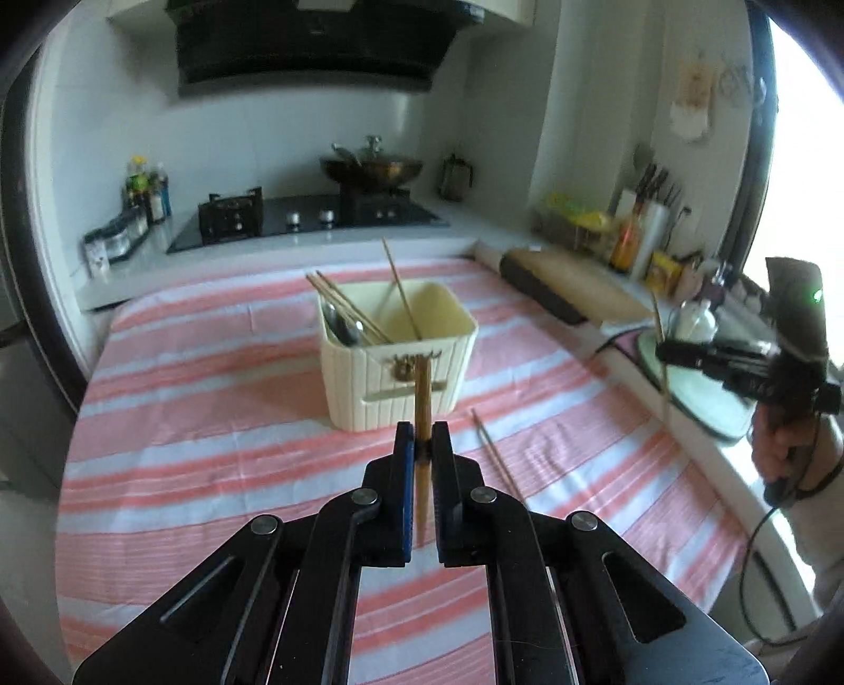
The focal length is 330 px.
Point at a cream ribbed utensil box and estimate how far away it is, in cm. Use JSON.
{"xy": [364, 393], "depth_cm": 33.0}
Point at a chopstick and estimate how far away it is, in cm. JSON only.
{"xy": [405, 303], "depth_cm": 42.6}
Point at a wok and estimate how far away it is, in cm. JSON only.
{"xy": [370, 169], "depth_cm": 76.2}
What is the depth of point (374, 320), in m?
0.422
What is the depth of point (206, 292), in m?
0.537
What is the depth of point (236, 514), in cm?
25.8
